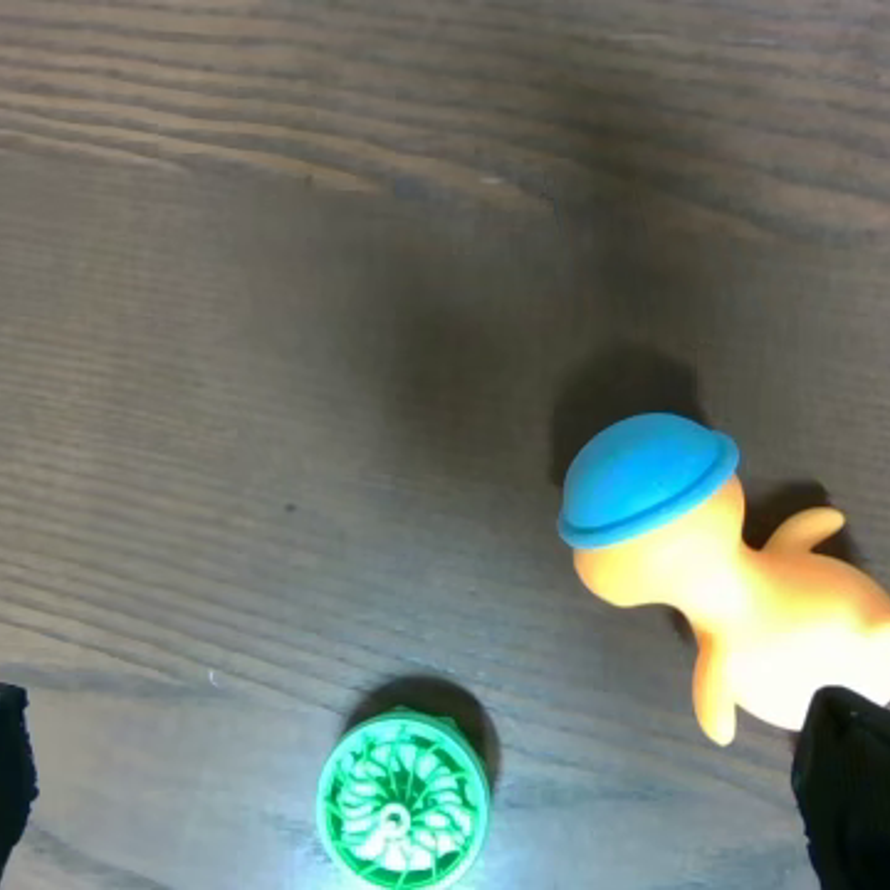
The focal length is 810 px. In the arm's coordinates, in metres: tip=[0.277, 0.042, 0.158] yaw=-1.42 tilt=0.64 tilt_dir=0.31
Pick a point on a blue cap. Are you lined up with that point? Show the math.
Blue cap: pixel (651, 468)
Going straight down, the gripper lands at: (459, 638)
Gap right in the image ≈ 0.054 m
Gap up in the image ≈ 0.048 m
Image right, in the arm's axes = (cos(yaw), sin(yaw)) = (cos(-1.42), sin(-1.42)) = (0.150, -0.989)
Image up, in the arm's axes = (-sin(yaw), cos(yaw)) = (0.989, 0.150)
Move = gap right × image right + gap up × image up = 0.054 × (0.150, -0.989) + 0.048 × (0.989, 0.150) = (0.056, -0.046) m
Target = tip + move = (0.277, 0.042) + (0.056, -0.046) = (0.333, -0.004) m
Distance to move = √(0.056² + (-0.046)²) = 0.072 m
Lined up (within 0.02 m)? 0.072 ≥ 0.02, so no
